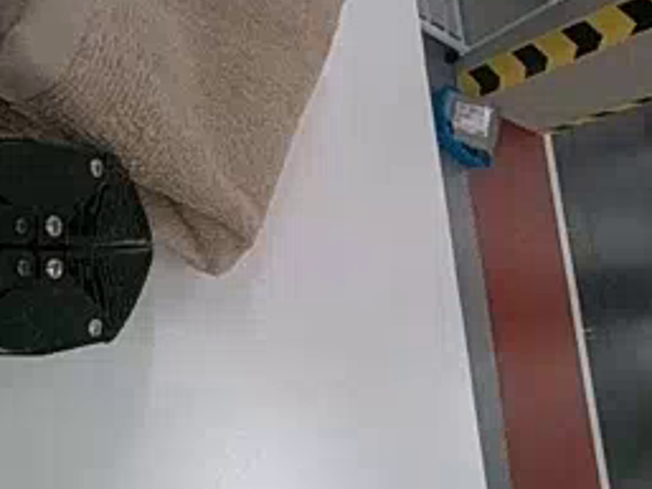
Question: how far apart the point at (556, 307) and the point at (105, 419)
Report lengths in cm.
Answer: That's roughly 269.8 cm.

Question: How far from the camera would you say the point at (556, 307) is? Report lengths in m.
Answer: Maybe 2.617 m.

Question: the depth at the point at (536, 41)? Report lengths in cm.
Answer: 199.5 cm.

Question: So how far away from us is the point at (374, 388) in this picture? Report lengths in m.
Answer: Estimated at 0.317 m.

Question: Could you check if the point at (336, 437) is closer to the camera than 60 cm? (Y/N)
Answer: Y

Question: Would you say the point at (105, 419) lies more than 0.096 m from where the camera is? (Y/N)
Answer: Y

